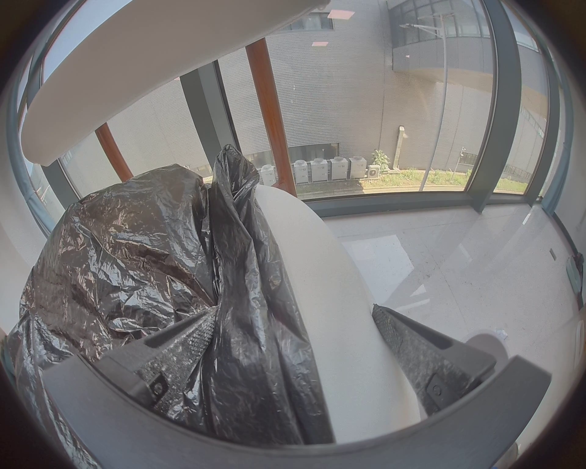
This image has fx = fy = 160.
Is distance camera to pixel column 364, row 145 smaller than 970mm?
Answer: yep
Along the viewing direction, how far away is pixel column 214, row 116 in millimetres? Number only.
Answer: 382
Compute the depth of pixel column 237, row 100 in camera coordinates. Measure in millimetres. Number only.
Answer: 456
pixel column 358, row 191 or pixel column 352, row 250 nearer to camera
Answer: pixel column 352, row 250
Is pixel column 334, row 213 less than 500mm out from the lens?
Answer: nope
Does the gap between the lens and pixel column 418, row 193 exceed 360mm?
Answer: yep
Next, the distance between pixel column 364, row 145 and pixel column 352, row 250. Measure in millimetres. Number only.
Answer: 467
